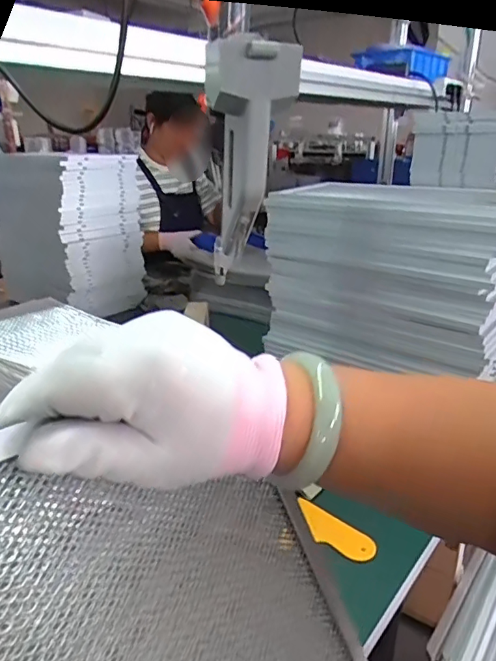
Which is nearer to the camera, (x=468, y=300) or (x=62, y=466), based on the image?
(x=62, y=466)

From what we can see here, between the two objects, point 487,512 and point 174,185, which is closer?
point 487,512

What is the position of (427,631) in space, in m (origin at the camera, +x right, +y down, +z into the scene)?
(0.435, 0.731, 1.220)

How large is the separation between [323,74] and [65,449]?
1.425 metres

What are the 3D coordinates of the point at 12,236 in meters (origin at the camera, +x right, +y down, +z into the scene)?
(-0.563, -0.225, 1.203)

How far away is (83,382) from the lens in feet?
0.661

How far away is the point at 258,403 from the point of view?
0.232m

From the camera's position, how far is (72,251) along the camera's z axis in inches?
42.40

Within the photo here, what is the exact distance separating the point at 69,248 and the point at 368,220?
670 millimetres

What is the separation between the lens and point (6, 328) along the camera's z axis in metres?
0.825

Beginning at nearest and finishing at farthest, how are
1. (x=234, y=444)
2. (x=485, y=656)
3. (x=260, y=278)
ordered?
(x=234, y=444), (x=485, y=656), (x=260, y=278)

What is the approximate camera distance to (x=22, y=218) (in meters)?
1.154

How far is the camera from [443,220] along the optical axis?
2.026 ft

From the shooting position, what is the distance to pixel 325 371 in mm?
260

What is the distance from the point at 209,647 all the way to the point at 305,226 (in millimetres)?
588

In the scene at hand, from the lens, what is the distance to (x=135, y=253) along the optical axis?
3.921 feet

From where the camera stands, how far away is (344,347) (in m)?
0.746

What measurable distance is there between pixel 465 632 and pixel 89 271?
94.0 centimetres

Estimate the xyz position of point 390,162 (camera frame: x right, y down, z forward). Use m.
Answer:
(0.399, -0.470, 1.410)

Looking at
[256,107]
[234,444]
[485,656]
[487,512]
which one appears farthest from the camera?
[485,656]

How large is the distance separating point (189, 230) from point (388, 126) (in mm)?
731

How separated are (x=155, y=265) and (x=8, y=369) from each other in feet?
3.453
